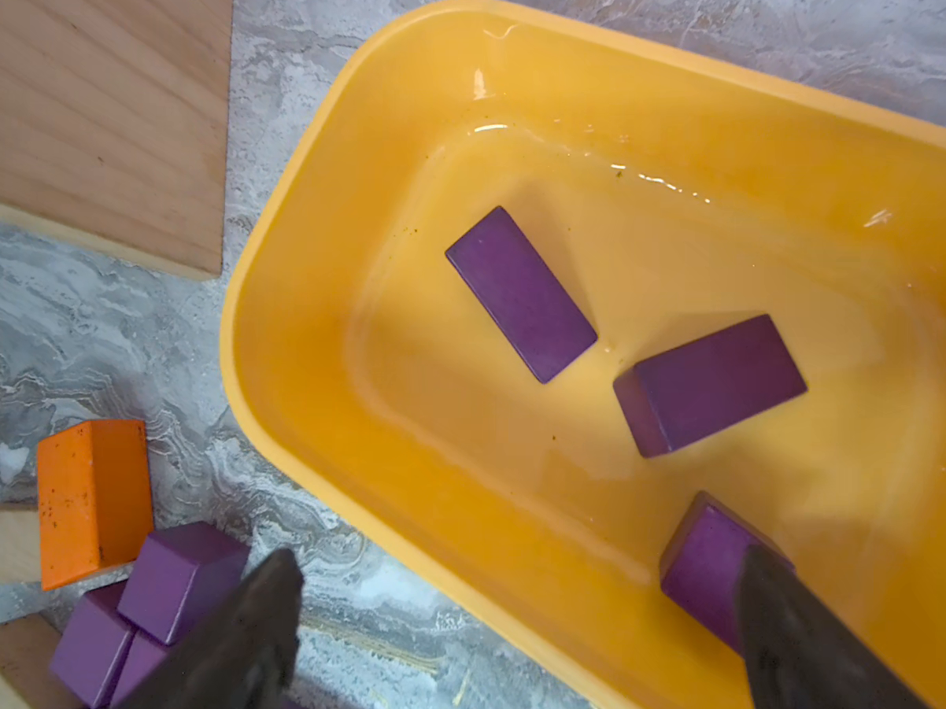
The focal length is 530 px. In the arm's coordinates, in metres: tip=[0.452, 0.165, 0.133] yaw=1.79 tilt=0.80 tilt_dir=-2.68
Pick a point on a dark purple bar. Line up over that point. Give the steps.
Dark purple bar: pixel (710, 543)
Where the gripper would land: (582, 515)
Gap right in the image ≈ 0.042 m
Gap up in the image ≈ -0.003 m
Image right, in the arm's axes = (cos(yaw), sin(yaw)) = (cos(1.79), sin(1.79)) = (-0.217, 0.976)
Image up, in the arm's axes = (-sin(yaw), cos(yaw)) = (-0.976, -0.217)
Move = gap right × image right + gap up × image up = 0.042 × (-0.217, 0.976) + (-0.003) × (-0.976, -0.217) = (-0.006, 0.042) m
Goal = tip + move = (0.452, 0.165) + (-0.006, 0.042) = (0.446, 0.207) m
Distance to move = √((-0.006)² + 0.042²) = 0.042 m
Lined up to begin with (within 0.02 m)? 0.042 ≥ 0.02, so no
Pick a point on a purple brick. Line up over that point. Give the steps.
Purple brick: pixel (511, 280)
Where the gripper would land: (582, 515)
Gap right in the image ≈ -0.024 m
Gap up in the image ≈ 0.082 m
Image right, in the arm's axes = (cos(yaw), sin(yaw)) = (cos(1.79), sin(1.79)) = (-0.217, 0.976)
Image up, in the arm's axes = (-sin(yaw), cos(yaw)) = (-0.976, -0.217)
Move = gap right × image right + gap up × image up = -0.024 × (-0.217, 0.976) + 0.082 × (-0.976, -0.217) = (-0.075, -0.041) m
Goal = tip + move = (0.452, 0.165) + (-0.075, -0.041) = (0.377, 0.124) m
Distance to move = √((-0.075)² + (-0.041)²) = 0.085 m
Lined up to begin with (within 0.02 m)? 0.085 ≥ 0.02, so no
